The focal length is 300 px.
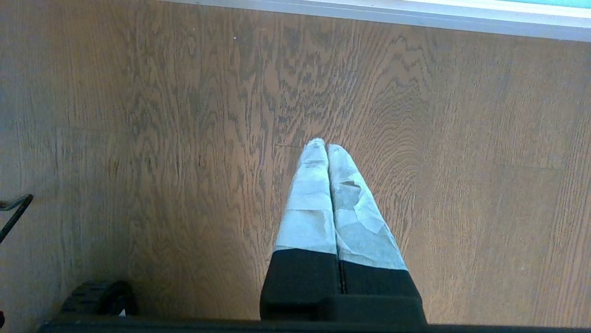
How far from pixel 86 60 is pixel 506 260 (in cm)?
87.5

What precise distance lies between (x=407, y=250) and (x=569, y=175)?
339mm

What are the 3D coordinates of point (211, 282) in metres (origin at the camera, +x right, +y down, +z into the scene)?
(-0.172, 0.226, 0.588)

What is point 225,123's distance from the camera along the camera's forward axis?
0.53 metres

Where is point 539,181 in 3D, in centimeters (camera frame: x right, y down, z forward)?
(46.1, 2.5, 56.1)

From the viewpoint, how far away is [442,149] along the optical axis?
547 mm

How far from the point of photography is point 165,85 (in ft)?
1.71

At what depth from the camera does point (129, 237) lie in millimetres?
570

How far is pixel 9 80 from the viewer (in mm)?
516

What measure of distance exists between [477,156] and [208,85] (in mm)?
507

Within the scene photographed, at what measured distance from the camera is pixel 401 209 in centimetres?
56.7

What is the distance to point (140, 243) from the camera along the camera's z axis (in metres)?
0.57

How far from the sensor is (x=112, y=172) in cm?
54.8

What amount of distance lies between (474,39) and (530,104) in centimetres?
16.0

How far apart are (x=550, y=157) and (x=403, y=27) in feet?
1.21

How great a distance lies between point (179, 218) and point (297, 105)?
0.31 metres

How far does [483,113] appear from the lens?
53.5cm

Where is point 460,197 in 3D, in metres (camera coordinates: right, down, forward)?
(0.310, 0.055, 0.564)
